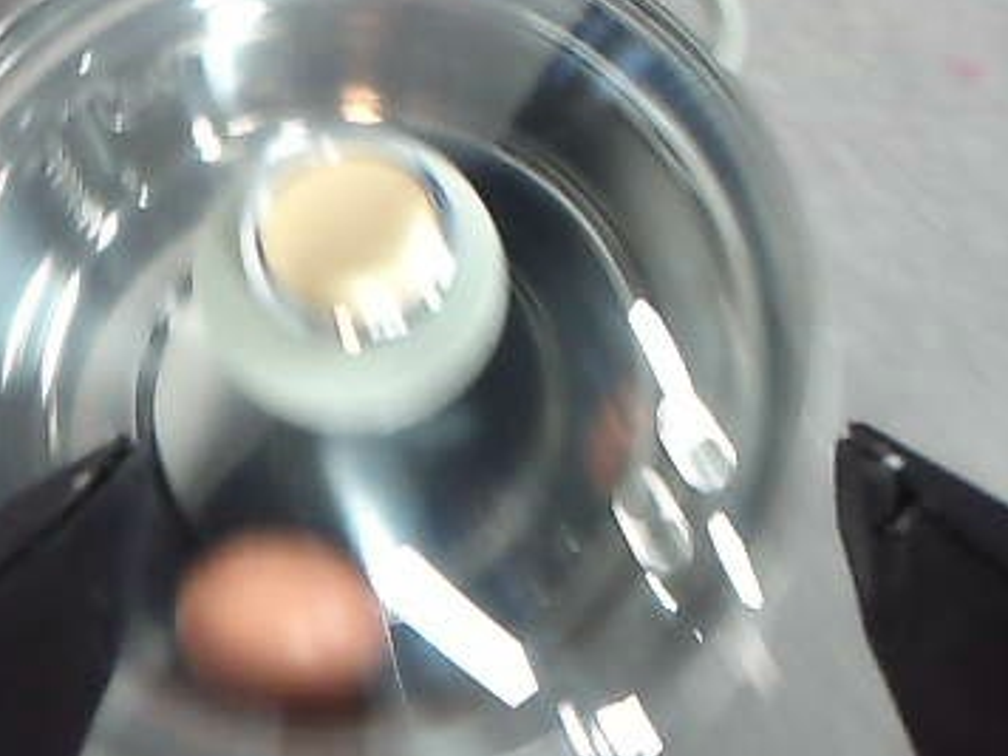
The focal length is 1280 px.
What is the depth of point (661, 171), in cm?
37.3
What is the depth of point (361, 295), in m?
0.269
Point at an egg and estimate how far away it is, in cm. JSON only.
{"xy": [273, 621], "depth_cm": 33.5}
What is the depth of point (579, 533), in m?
0.390
